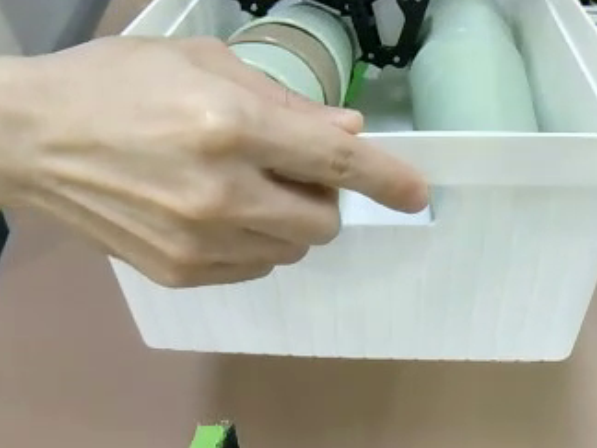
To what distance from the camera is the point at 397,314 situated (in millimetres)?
337

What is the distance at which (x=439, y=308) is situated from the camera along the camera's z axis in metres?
0.329

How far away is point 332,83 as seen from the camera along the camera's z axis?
0.382 meters

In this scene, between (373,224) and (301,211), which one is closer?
(301,211)

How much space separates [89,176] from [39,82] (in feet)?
0.125

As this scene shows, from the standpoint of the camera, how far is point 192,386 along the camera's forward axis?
20.72 inches

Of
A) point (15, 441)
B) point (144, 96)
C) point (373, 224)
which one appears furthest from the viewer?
point (15, 441)

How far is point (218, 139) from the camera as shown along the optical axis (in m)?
0.210

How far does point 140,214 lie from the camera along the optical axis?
0.746 ft

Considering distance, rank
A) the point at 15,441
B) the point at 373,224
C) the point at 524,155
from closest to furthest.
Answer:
the point at 524,155 → the point at 373,224 → the point at 15,441

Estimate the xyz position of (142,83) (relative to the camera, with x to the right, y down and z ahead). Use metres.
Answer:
(-0.053, -0.047, 0.218)

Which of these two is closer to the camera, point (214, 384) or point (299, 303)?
point (299, 303)

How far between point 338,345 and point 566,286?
12.7 centimetres

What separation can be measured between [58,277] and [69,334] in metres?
0.064

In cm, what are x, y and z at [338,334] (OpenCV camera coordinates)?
(2.1, 5.9, 35.5)

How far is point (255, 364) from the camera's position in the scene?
53.0 cm

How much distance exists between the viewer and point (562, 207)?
0.900 ft

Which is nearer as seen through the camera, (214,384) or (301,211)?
(301,211)

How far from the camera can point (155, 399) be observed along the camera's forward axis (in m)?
0.525

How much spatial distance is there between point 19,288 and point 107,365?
0.137 m

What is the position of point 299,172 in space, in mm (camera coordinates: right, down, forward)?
(0, -18, 229)

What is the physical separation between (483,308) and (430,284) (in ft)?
0.108

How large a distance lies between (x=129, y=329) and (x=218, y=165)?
1.266 ft
